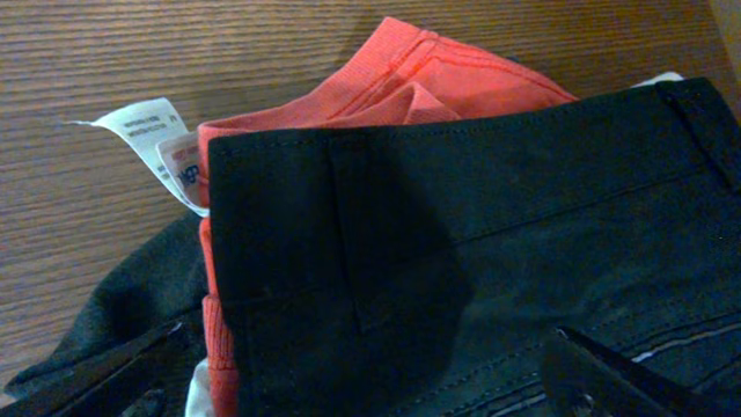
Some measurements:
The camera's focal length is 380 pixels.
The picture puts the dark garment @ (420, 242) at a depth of twelve centimetres.
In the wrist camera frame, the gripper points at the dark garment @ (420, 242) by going up.
